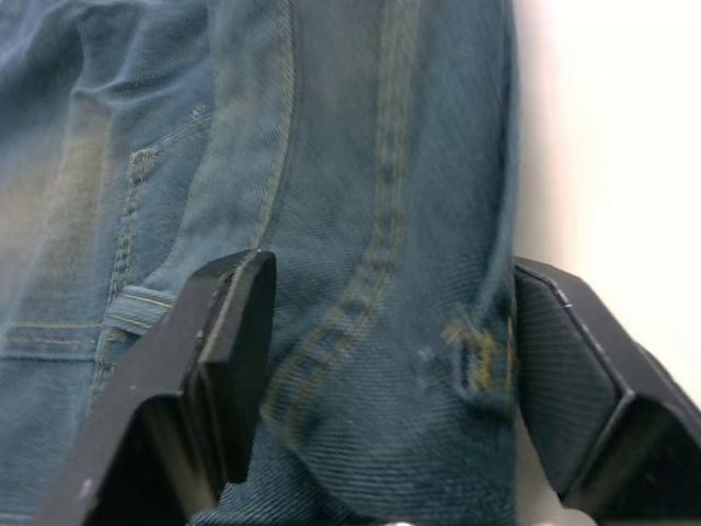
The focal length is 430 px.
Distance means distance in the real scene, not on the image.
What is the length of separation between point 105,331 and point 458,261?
115 mm

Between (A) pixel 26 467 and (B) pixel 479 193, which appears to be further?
(A) pixel 26 467

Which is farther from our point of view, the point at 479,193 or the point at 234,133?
the point at 234,133

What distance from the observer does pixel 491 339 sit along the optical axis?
74 millimetres

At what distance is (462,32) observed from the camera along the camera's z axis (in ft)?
0.32

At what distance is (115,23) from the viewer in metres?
0.19

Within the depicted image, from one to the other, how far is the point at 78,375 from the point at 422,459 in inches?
4.73

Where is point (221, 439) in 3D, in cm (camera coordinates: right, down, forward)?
(-1.9, 2.6, 6.3)

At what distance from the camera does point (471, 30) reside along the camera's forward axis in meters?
0.10

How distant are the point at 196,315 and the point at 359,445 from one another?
0.04 m

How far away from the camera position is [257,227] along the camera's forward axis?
0.382 feet

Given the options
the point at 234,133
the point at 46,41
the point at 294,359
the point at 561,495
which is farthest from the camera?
the point at 46,41

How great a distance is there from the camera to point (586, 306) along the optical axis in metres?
0.07

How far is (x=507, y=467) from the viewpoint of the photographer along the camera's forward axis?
7.0 cm

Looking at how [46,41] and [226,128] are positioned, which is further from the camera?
[46,41]

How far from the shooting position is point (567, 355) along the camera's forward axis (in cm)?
6.6

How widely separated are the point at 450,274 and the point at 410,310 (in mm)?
11

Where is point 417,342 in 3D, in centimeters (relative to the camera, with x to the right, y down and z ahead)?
(1.3, 1.6, 8.2)

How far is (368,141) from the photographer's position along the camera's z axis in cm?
10.9

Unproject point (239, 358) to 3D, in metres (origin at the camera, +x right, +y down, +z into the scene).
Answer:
(-0.016, 0.015, 0.065)

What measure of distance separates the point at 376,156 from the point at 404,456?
0.07m

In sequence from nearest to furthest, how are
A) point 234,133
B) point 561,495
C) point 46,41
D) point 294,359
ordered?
point 561,495, point 294,359, point 234,133, point 46,41

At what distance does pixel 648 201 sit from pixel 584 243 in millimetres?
17
